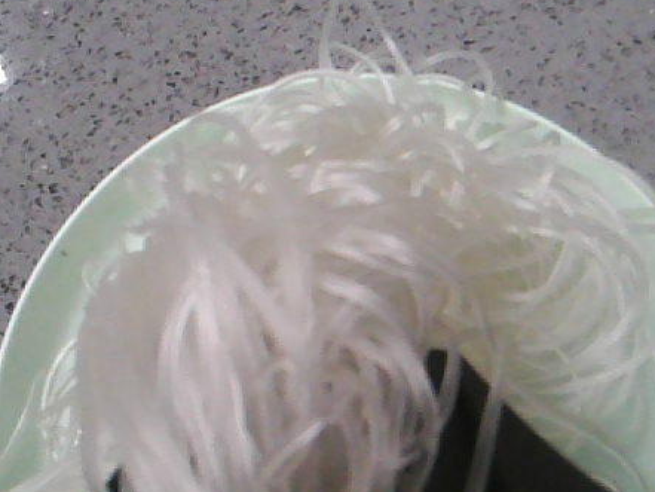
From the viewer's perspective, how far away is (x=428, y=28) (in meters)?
0.236

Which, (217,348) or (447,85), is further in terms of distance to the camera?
(447,85)

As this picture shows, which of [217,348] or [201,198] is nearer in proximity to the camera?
[217,348]

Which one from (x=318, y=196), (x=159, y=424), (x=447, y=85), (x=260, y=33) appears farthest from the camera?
(x=260, y=33)

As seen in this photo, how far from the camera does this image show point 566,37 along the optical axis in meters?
0.232

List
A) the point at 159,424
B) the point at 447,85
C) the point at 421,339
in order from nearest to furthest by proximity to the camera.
the point at 159,424, the point at 421,339, the point at 447,85

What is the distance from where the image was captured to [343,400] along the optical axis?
9.4cm

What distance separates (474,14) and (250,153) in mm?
99

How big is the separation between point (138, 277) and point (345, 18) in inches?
6.01

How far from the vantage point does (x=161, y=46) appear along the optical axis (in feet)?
0.782

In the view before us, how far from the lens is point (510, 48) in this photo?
23.2 centimetres

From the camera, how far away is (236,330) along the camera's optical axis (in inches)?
3.90

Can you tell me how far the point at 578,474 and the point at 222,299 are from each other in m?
0.049

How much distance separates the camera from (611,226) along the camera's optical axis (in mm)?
189

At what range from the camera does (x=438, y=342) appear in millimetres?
122

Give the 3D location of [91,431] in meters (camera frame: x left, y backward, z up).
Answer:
(0.031, -0.095, -0.024)

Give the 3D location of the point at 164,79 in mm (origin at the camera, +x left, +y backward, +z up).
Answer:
(53, -234, 54)

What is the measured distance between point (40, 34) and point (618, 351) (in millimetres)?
202

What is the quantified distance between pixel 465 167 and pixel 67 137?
127mm

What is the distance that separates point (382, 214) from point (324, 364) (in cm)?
5.7

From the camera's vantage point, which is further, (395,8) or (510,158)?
(395,8)

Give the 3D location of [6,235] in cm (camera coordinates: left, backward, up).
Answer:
(9.7, -21.9, 0.3)

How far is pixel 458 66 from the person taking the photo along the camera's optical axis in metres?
0.230
